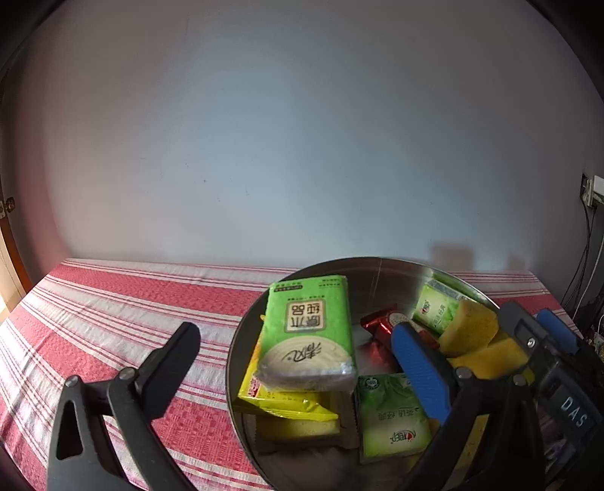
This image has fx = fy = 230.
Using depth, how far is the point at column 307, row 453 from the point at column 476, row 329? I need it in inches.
about 7.2 inches
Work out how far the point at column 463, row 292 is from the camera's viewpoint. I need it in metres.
about 0.211 metres
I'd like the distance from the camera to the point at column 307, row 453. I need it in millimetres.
about 125 millimetres
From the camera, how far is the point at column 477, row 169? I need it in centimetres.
about 26.6 centimetres
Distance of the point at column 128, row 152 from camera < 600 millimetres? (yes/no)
yes
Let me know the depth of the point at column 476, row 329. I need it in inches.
about 6.3 inches
